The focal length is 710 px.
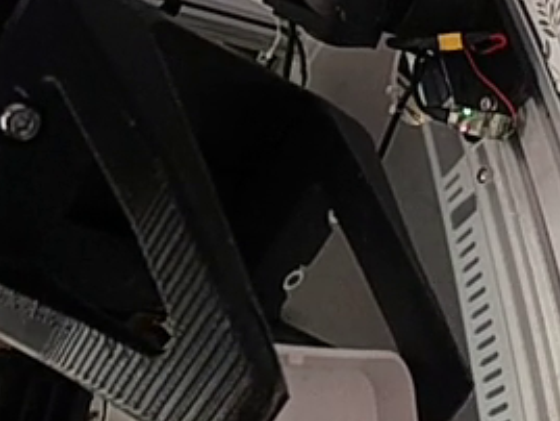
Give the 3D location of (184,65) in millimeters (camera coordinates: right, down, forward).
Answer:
(-20, -30, 144)

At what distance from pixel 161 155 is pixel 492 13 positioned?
1.399 feet

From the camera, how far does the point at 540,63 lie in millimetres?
430

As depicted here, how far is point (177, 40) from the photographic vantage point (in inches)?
5.49

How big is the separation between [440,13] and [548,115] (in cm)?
10.6

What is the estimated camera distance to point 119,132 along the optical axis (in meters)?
0.101

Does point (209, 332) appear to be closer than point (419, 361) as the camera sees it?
Yes

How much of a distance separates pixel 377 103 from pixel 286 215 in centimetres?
46.6

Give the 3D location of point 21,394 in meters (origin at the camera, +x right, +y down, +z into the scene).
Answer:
(-0.063, 0.048, 0.166)

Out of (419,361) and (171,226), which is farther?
(419,361)

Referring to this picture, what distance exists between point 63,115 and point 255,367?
0.181 feet

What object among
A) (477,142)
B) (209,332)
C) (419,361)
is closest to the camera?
(209,332)

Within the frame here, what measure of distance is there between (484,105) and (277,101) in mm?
323

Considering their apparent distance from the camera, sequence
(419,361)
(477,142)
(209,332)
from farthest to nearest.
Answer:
(477,142) → (419,361) → (209,332)

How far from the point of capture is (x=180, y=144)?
10.1 cm

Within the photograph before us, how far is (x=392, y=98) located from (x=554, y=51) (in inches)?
7.60

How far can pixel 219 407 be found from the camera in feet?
0.292

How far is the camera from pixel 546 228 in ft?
1.338

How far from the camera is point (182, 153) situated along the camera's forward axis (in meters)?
0.101

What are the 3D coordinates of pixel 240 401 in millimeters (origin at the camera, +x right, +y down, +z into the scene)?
(-5, 24, 88)

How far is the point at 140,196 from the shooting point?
0.099 metres

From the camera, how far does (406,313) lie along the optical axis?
0.142 m
